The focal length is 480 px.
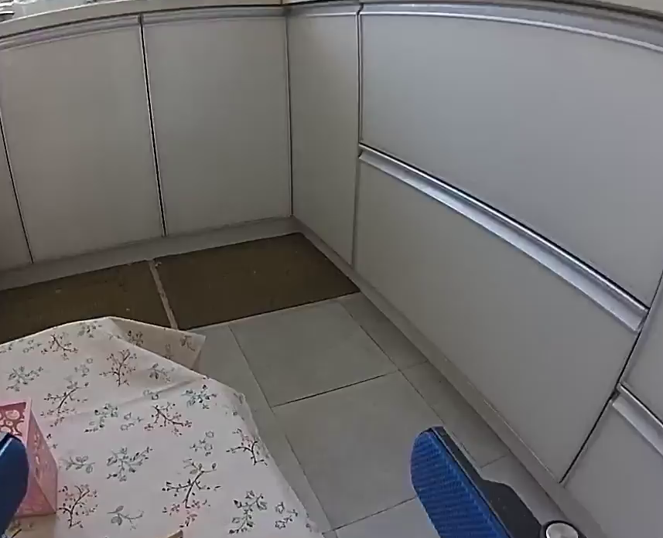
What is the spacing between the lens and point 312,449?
2.669 ft

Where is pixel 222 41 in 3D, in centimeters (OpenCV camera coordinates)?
(-26.6, -62.8, 117.6)

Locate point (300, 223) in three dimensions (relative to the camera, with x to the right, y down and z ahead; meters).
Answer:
(-0.095, -0.144, 1.492)

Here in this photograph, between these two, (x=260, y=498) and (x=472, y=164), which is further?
(x=472, y=164)

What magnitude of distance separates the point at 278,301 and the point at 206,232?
0.365 m

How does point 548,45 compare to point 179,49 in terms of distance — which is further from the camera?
point 179,49

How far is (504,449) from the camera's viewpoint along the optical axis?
83.4cm

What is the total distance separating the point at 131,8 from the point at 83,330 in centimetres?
87.7

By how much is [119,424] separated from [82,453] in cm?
5.9

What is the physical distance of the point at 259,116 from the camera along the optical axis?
4.345 ft

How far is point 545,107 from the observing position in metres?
0.591

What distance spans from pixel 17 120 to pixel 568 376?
132.5cm

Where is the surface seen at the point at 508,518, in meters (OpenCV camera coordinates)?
(0.037, 0.046, 0.079)

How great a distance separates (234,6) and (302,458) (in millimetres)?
1126

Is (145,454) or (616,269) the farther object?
(616,269)

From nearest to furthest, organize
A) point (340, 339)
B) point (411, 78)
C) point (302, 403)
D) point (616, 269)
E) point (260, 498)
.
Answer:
point (260, 498), point (616, 269), point (411, 78), point (302, 403), point (340, 339)

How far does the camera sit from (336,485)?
2.461ft

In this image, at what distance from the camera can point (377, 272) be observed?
3.679 ft

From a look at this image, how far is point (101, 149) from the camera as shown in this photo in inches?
45.28

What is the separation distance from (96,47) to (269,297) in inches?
31.86

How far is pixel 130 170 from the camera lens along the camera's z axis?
3.990 feet

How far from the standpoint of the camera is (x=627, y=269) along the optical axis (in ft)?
1.715

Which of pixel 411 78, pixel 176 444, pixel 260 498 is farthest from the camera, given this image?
pixel 411 78
